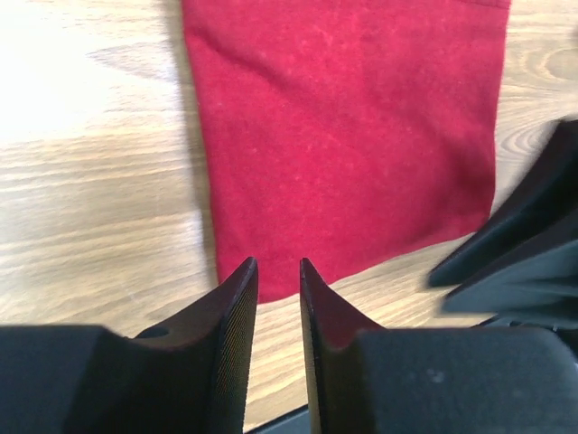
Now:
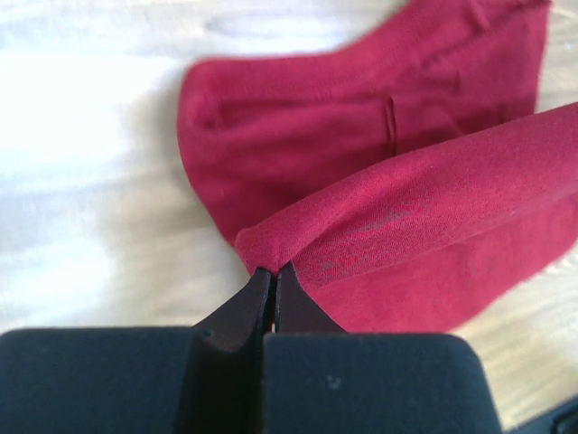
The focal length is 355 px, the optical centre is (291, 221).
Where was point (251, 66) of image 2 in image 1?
out of view
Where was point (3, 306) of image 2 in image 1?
out of view
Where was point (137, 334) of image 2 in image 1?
on the gripper
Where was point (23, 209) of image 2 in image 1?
out of view
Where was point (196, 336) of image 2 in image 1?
on the gripper
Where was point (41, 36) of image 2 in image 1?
out of view
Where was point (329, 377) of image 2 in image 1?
on the gripper
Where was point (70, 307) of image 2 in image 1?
out of view
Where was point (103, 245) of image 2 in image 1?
out of view
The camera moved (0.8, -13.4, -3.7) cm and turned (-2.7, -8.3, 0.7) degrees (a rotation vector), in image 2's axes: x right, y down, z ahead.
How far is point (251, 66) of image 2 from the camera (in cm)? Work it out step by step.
Same point in image 1: out of view, so can't triangulate
Depth ≈ 18.4 cm
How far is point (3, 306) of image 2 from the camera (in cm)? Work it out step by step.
Same point in image 1: out of view, so can't triangulate
Depth ≈ 17.5 cm
